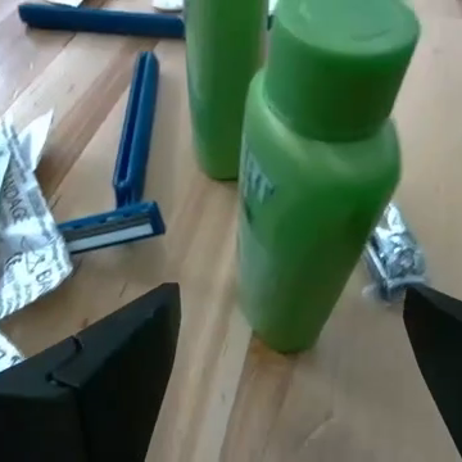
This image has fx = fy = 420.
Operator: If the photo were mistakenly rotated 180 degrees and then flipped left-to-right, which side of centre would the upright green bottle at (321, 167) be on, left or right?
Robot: right
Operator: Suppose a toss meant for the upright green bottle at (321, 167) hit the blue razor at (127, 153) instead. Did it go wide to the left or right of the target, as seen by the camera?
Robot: left
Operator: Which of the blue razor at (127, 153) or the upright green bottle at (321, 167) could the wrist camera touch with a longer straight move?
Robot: the blue razor
